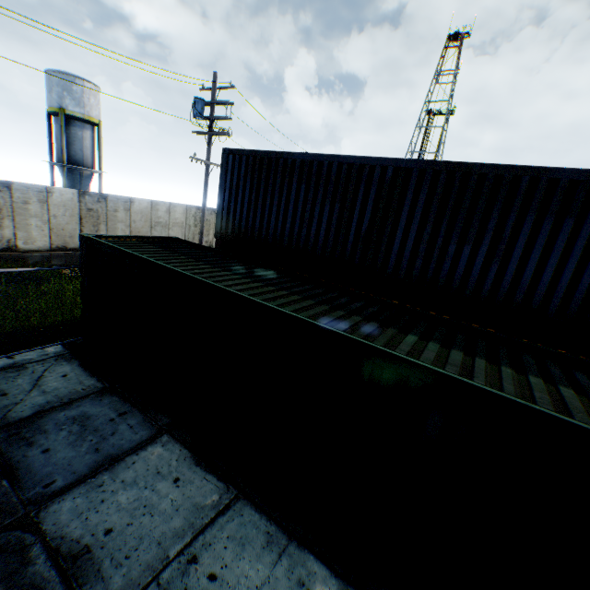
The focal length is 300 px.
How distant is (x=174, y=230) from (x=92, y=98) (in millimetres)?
20071

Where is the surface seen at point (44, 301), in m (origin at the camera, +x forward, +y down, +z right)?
(9.02, 0.21, -7.65)

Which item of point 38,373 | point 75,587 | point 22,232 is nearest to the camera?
point 75,587

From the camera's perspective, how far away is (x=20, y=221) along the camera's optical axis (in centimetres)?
1270

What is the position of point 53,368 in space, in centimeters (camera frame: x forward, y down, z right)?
(685, 170, -560)

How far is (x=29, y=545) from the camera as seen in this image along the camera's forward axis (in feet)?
11.8

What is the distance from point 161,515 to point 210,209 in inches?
768

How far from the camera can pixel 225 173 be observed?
9906mm

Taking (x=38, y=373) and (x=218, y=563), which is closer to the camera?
(x=218, y=563)

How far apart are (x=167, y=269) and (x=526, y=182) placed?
718 cm

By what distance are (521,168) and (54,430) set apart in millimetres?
10011

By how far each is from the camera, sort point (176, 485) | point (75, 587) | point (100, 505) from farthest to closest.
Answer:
point (176, 485) > point (100, 505) > point (75, 587)

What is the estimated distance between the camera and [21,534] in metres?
3.69

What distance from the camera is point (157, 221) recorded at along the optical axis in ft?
58.5

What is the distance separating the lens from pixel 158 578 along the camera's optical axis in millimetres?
3494

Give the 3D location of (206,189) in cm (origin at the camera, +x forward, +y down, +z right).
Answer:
(1484, -531, -447)

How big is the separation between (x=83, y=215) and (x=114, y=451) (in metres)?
13.7

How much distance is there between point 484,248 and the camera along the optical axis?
20.8 ft

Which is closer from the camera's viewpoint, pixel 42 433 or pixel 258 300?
pixel 258 300

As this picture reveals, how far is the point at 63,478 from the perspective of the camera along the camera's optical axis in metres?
4.43

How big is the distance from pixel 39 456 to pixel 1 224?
12339 millimetres

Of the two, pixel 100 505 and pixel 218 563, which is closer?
pixel 218 563

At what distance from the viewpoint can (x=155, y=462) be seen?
4961 millimetres
